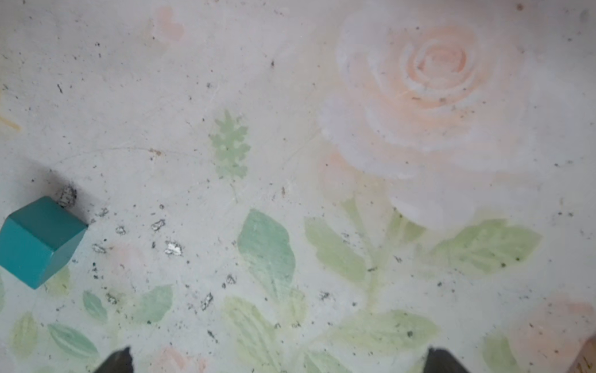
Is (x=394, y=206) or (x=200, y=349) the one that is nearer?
(x=394, y=206)

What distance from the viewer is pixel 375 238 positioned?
0.214 meters

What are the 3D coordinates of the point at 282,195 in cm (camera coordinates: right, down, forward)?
(-0.9, 0.4, 21.1)

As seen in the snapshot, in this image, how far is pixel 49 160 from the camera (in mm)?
217

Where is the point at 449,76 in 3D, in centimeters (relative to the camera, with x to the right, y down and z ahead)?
(7.2, -5.0, 18.5)

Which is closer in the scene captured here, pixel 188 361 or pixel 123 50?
pixel 123 50

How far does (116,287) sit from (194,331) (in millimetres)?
55

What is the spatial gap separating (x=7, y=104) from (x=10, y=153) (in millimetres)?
27

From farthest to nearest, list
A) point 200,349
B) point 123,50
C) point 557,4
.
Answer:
point 200,349 > point 123,50 > point 557,4

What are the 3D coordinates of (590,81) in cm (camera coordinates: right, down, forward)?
(13.3, -4.6, 18.1)

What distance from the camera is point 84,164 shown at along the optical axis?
215 millimetres

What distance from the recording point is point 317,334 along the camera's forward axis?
0.237m

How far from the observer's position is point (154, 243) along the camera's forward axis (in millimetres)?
227

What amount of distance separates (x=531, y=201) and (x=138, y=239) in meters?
0.214

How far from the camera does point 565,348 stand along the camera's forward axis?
0.225 meters

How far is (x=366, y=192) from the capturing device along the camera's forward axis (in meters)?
0.206

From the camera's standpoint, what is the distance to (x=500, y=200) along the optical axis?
20.2 cm

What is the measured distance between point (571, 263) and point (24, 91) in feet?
1.000

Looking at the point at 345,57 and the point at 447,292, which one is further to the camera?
the point at 447,292

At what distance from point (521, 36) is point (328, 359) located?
192mm

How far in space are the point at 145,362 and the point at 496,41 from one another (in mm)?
266

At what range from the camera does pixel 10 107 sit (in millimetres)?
209

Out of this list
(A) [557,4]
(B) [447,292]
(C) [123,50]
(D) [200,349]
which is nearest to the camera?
(A) [557,4]
